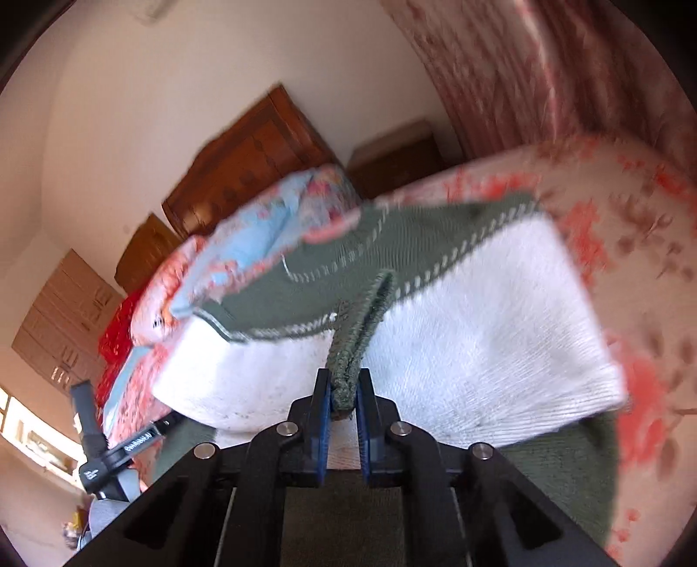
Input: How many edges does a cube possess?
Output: Twelve edges
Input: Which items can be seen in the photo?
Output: Grippers, green and white garment, bed, headboard, curtain, cabinets
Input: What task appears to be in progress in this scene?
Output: Folding or arranging a garment
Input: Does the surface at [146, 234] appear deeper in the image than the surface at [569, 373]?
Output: yep
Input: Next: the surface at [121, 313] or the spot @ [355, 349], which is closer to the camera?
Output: the spot @ [355, 349]
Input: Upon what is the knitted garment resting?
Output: The garment is lying on a bed with a floral cover.
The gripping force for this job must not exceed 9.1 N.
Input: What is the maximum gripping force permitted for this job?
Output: The maximum permitted gripping force is 9.1 N.
